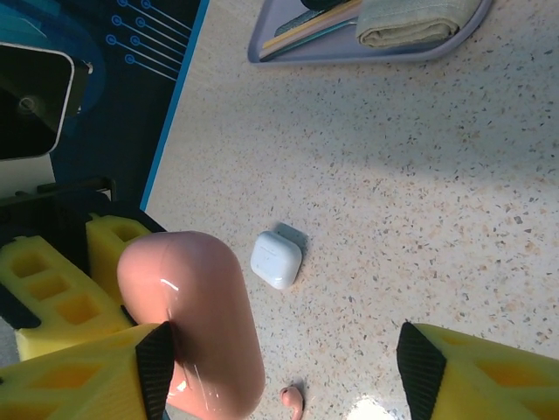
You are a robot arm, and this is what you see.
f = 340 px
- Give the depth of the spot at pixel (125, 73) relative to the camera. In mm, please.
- 668mm
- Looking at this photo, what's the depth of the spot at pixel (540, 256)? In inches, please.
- 7.0in
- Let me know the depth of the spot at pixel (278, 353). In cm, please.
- 30.9cm
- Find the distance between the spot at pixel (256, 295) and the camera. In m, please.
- 0.351m
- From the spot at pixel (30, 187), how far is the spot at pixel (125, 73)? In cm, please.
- 61.9cm
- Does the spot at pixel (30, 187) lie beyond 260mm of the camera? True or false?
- false
